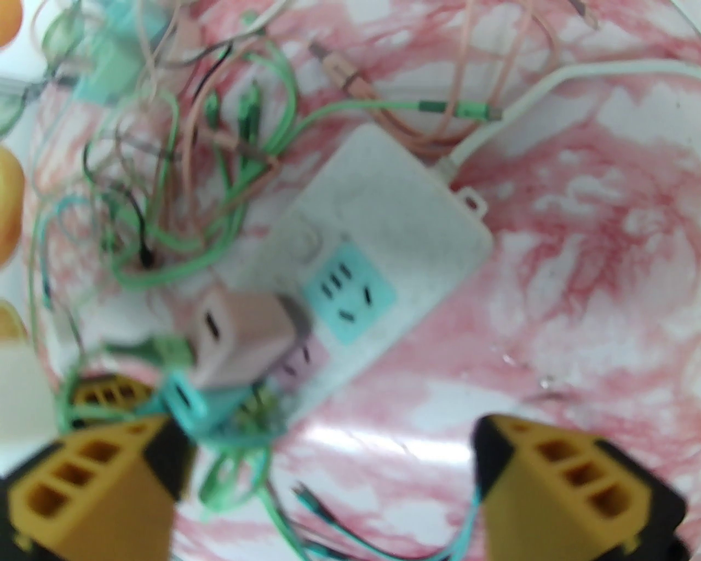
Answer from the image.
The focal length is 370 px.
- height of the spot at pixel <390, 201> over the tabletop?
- 1.2 inches
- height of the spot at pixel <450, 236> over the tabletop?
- 1.2 inches
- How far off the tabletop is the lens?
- 6.8 inches
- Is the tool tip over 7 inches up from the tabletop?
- no
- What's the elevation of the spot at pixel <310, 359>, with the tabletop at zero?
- 1.2 inches
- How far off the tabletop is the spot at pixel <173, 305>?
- 0.0 inches
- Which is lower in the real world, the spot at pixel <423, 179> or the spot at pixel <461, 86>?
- the spot at pixel <461, 86>
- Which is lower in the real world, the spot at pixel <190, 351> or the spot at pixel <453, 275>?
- the spot at pixel <453, 275>
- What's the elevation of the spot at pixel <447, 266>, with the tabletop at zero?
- 1.2 inches
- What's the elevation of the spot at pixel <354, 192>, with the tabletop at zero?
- 1.2 inches
